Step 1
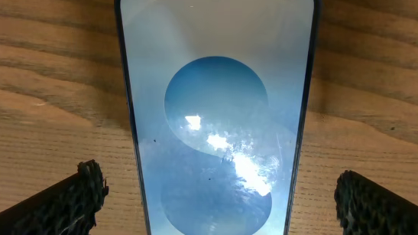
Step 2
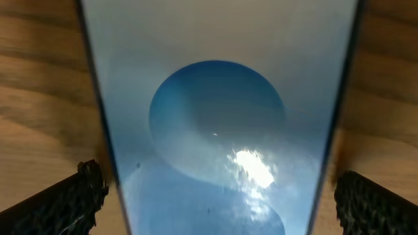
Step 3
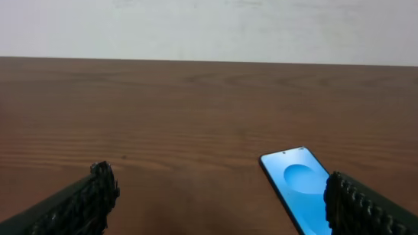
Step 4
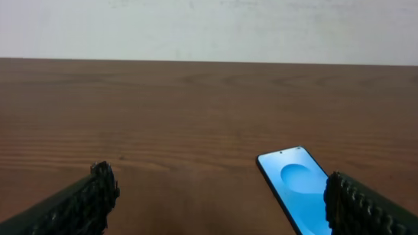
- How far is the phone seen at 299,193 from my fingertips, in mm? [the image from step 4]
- Looks like 226 millimetres.
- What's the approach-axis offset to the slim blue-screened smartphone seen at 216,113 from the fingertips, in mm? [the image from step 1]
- Estimated 21 millimetres.
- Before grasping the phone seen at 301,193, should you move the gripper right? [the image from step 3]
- Yes
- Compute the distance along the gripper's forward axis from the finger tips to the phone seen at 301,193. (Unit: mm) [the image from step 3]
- Estimated 137 millimetres.
